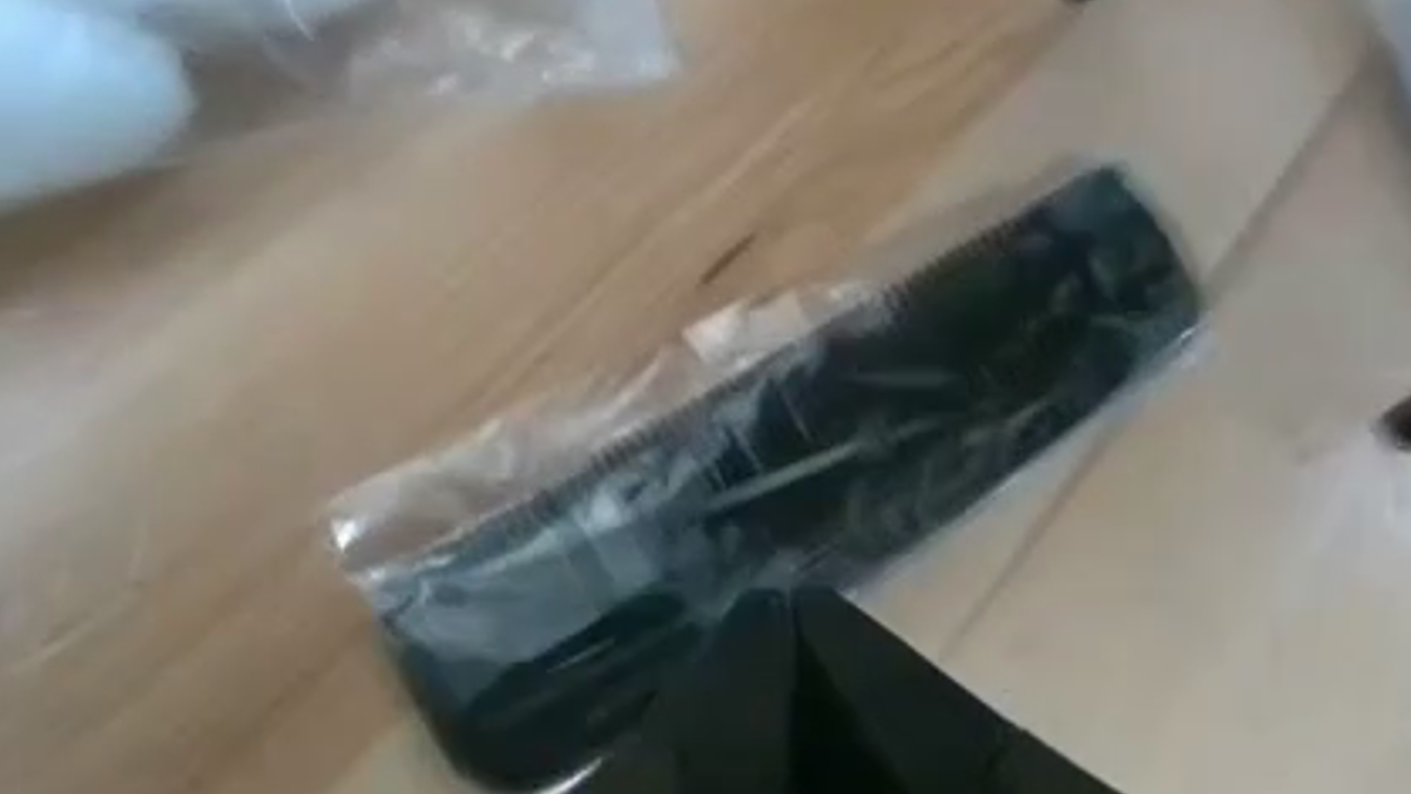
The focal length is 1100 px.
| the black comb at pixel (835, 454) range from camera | 13.5 cm |
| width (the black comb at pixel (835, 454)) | 2.9 cm |
